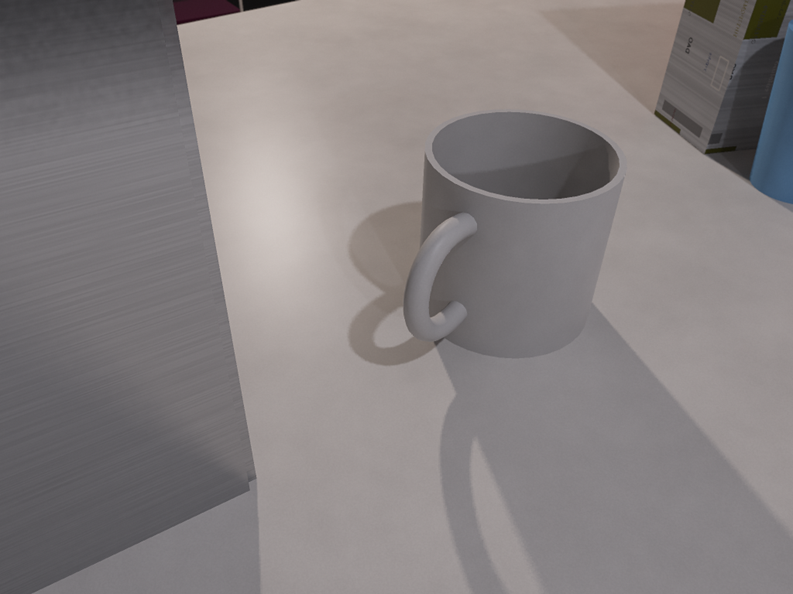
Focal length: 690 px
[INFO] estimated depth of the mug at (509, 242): 10.5 inches
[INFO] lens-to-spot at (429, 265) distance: 9.9 inches
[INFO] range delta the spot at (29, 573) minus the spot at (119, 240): 1.8 inches
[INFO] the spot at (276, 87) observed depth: 20.9 inches
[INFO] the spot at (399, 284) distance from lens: 13.5 inches
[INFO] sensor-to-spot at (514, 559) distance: 9.0 inches
